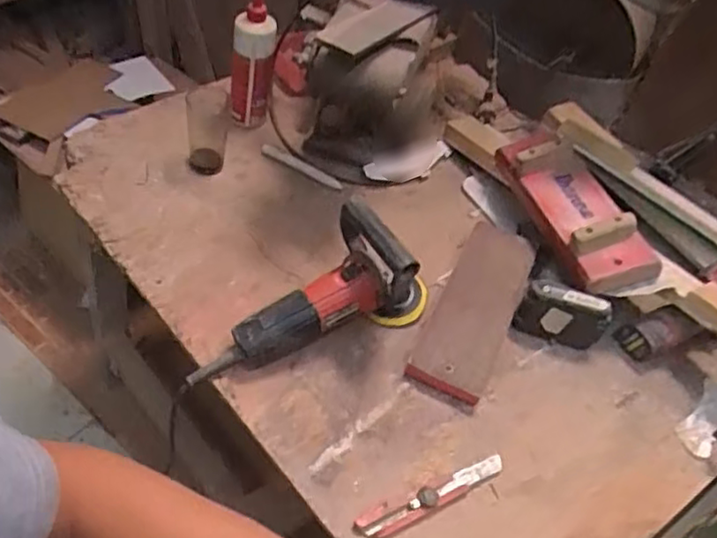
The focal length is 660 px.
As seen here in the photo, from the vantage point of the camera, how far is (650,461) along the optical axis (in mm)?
816

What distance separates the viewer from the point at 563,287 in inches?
34.77

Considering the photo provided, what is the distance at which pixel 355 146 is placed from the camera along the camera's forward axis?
112.6 cm

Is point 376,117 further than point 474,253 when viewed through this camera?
Yes

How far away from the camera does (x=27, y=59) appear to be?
1.903 m

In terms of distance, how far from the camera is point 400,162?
43.18 inches

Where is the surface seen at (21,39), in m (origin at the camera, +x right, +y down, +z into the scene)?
(-1.011, -0.692, 1.858)

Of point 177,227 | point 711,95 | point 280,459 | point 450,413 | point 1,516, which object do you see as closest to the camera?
point 1,516

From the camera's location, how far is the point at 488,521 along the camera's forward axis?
73.6 cm

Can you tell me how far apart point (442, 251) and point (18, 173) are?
1.155m

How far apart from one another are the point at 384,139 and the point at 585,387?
1.662ft

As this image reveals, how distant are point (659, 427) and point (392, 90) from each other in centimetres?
53.0

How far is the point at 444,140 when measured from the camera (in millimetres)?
1161

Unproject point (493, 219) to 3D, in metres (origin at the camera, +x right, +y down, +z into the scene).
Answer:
(0.209, -0.079, 1.079)

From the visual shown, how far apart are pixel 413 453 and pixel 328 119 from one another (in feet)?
1.815

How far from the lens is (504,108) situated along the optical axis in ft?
4.036

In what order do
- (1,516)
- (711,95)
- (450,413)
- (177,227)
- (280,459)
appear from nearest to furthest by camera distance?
(1,516)
(280,459)
(450,413)
(177,227)
(711,95)

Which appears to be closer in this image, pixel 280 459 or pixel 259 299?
pixel 280 459

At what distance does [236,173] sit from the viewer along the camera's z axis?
40.63 inches

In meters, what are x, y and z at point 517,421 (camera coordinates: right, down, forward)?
(0.187, 0.183, 0.821)

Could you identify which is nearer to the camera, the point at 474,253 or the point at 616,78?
the point at 474,253

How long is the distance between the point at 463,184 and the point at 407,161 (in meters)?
0.097

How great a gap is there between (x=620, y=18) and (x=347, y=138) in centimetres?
47.9
